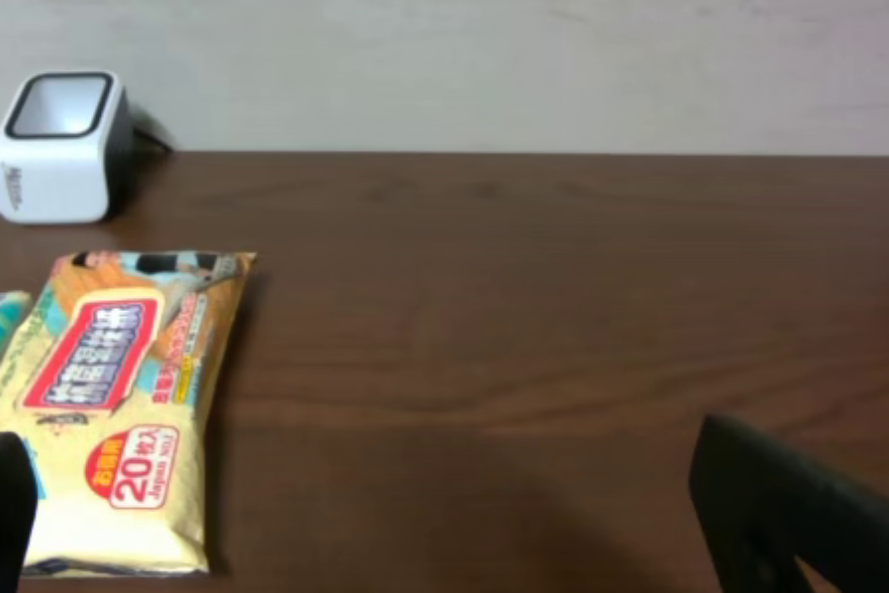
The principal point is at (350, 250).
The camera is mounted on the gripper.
What are the components, in mm, of the vector that starts at the fingertips and ends at the white boxy scanner? Use camera axes x right, y forward, z up. (-210, 375, 111)
Give the 3D coordinates of the yellow flat wipes packet relative to the camera origin, in mm, with the axis convention x right, y forward, z up. (-96, 280, -66)
